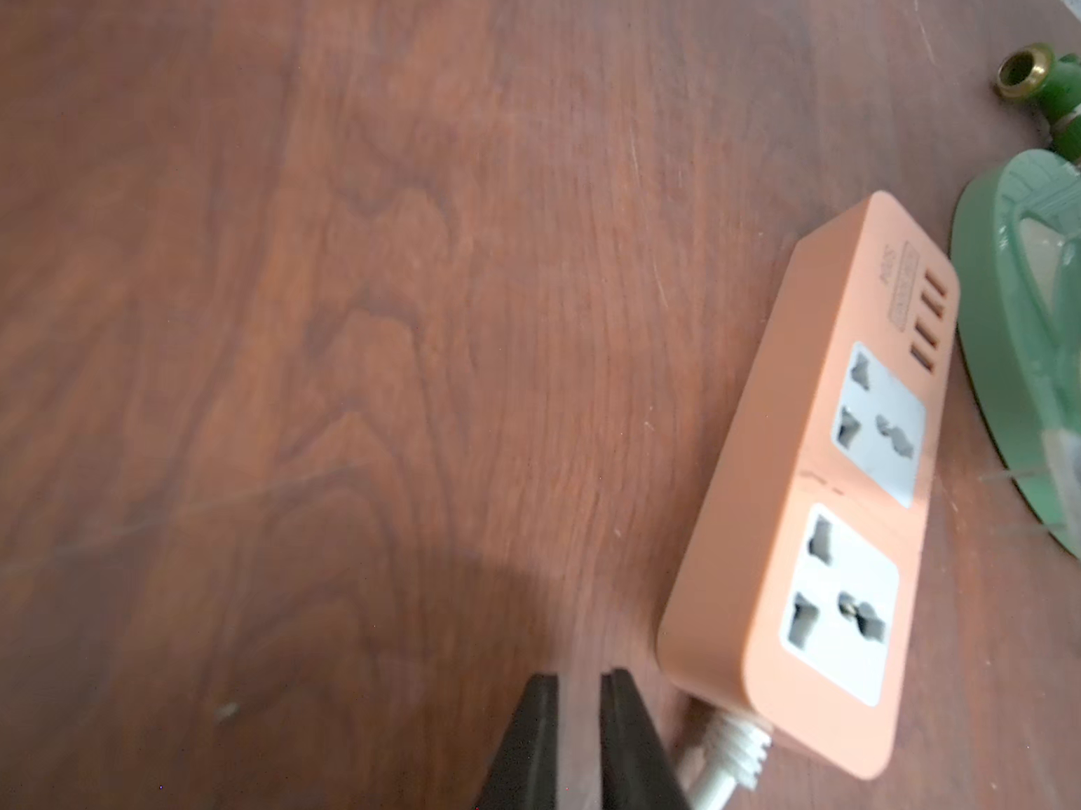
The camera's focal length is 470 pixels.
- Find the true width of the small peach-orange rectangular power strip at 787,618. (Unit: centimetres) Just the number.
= 5.8
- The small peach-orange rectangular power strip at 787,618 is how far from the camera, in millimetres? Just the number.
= 100
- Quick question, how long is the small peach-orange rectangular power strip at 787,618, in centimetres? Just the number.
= 14.3
